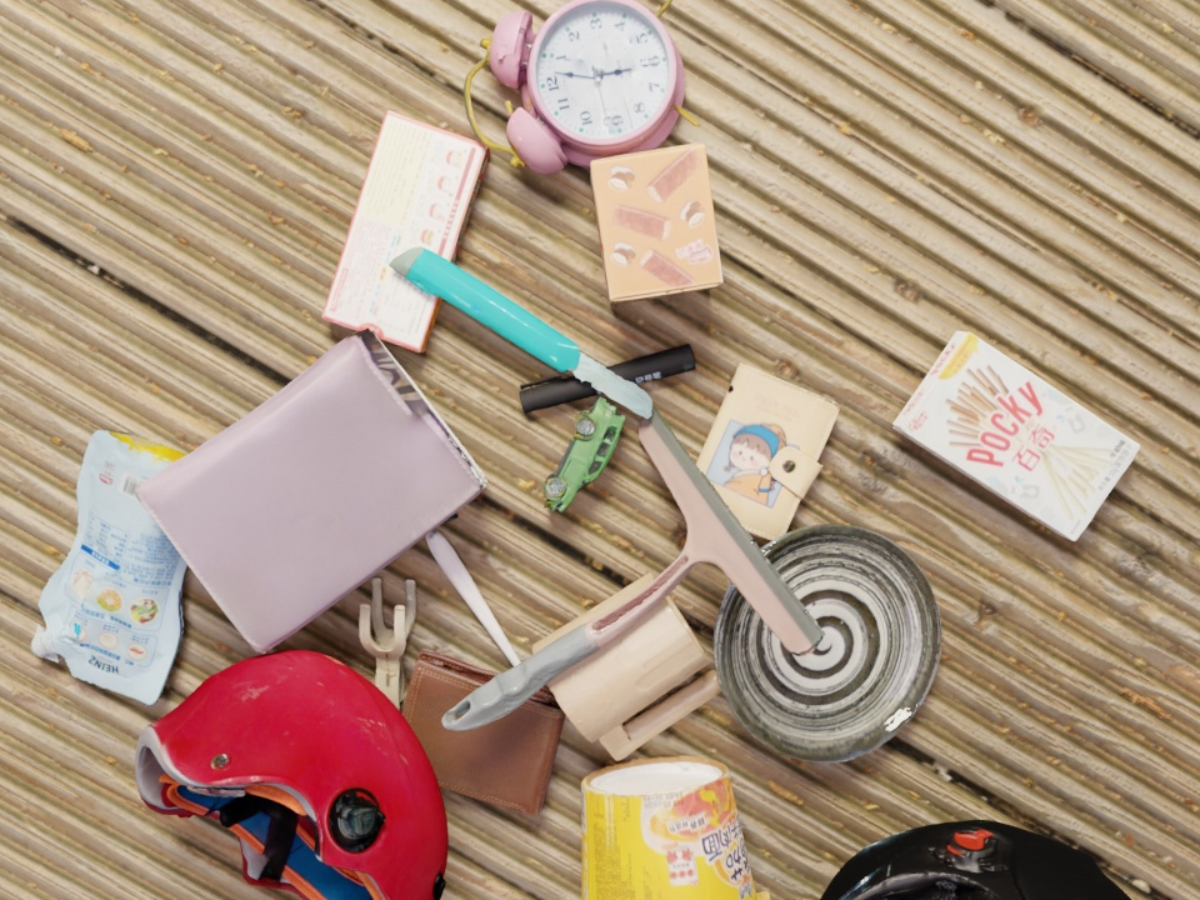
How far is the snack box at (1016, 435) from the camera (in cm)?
83.1
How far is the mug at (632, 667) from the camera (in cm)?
84.6
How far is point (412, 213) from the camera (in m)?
0.82
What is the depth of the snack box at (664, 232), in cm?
79.5
